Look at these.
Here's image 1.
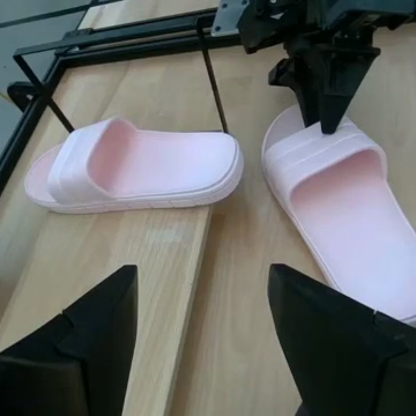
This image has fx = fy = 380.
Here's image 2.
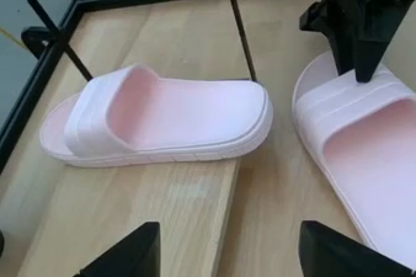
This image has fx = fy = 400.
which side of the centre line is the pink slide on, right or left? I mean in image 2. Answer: Right
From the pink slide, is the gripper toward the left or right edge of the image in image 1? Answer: Left
